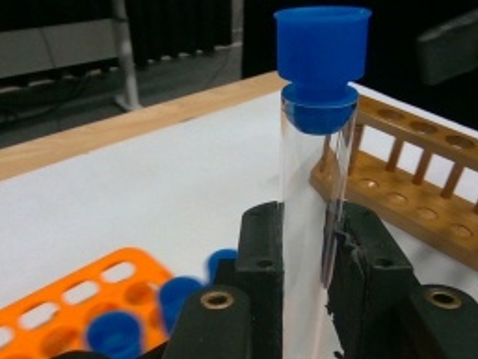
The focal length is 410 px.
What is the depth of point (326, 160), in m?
0.068
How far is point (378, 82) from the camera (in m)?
1.095
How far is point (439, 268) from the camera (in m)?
0.318
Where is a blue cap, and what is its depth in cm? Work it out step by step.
Location: (320, 32)
Endpoints: (279, 69), (363, 69)
Size in pixels = 363 − 279 = 84 px
Real size ≈ 1.3 cm
Depth = focal length × real size / size in pixels = 410 × 1.3 / 84 = 6.3 cm
